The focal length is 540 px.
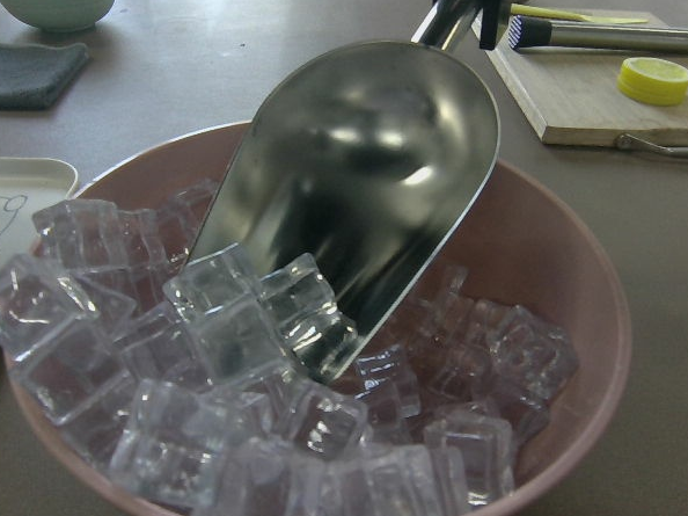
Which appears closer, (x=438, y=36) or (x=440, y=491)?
(x=440, y=491)

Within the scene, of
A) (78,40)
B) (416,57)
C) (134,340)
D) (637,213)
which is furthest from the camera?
(78,40)

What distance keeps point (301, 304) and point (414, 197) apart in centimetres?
5.9

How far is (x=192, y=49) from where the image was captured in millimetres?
579

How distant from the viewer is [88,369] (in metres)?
0.148

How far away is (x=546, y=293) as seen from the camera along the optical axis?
0.223 m

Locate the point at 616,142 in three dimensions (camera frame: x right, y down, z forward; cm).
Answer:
(22.3, -9.5, 44.6)

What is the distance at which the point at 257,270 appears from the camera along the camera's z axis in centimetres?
20.4

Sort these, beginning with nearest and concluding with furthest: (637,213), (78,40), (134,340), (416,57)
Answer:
(134,340)
(416,57)
(637,213)
(78,40)

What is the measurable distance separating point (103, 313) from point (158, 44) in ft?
1.642

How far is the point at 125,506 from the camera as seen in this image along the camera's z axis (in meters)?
0.121

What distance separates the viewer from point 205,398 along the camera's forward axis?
147 mm

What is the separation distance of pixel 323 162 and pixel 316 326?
2.56 inches

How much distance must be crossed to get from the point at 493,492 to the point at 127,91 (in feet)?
1.568

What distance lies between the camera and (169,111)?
46.9 centimetres

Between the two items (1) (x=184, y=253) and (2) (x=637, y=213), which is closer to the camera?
(1) (x=184, y=253)

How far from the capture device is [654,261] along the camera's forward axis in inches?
13.56

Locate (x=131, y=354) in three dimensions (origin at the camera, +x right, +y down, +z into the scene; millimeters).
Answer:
(-62, 28, 157)

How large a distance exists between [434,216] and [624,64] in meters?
0.401

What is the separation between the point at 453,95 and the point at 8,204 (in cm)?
30.1

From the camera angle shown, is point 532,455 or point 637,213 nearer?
point 532,455

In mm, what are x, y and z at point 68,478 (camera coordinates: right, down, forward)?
(-114, 91, 220)

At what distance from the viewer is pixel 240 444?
0.138 metres
